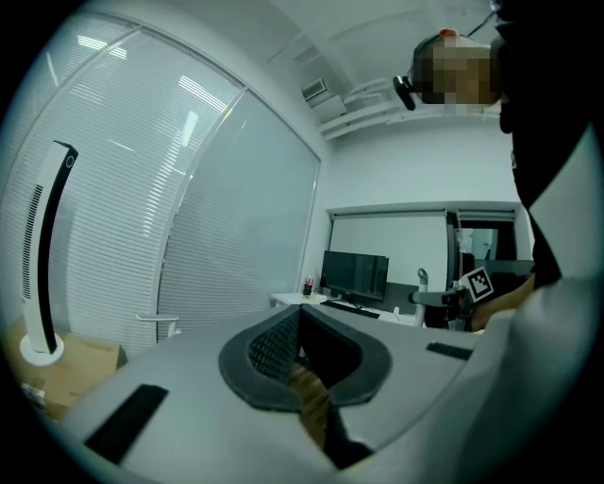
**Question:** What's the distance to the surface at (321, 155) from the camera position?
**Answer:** 161.1 cm from the camera.

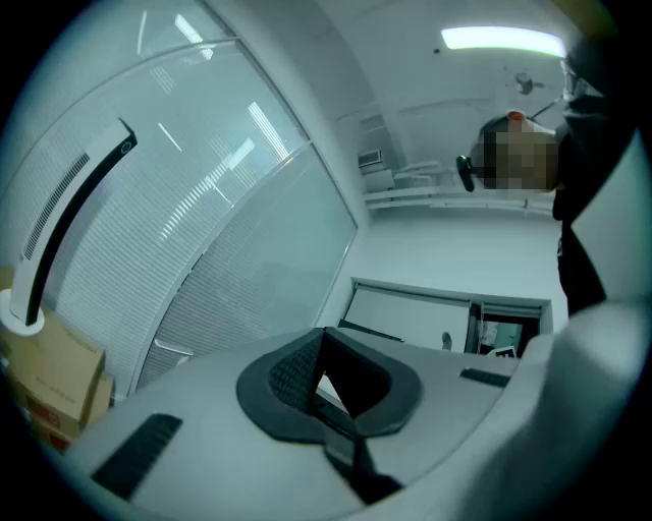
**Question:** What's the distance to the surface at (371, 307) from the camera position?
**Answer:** 163.8 cm from the camera.

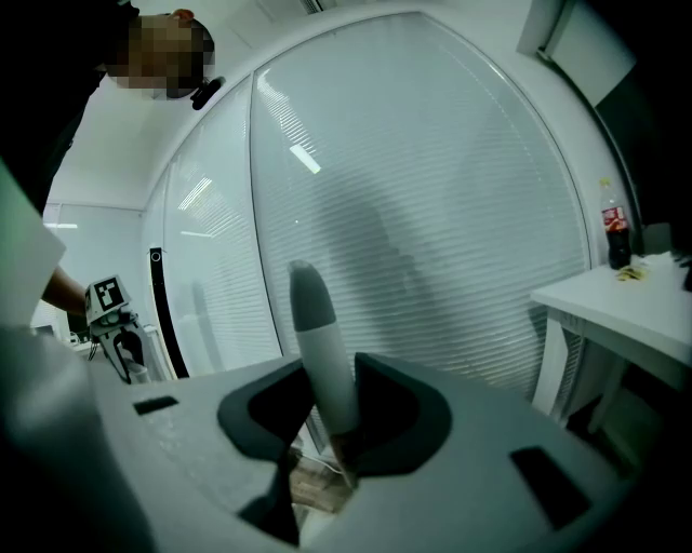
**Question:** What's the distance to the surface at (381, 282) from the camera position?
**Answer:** 45.7 cm from the camera.

